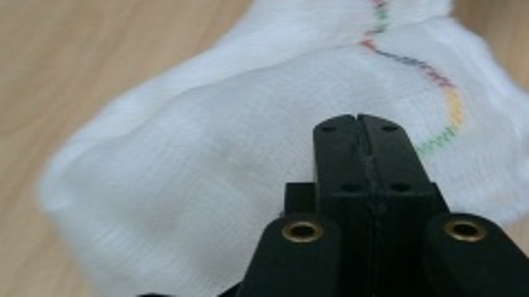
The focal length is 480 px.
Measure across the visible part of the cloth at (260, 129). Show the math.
True size ≈ 15.8 cm
Edge pixels: (44, 206), (488, 48)
Size in the image = √((488 − 44)² + (206 − 48)²) = 471 px
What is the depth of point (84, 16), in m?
0.238
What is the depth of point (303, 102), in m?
0.139
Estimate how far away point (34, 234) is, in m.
0.181
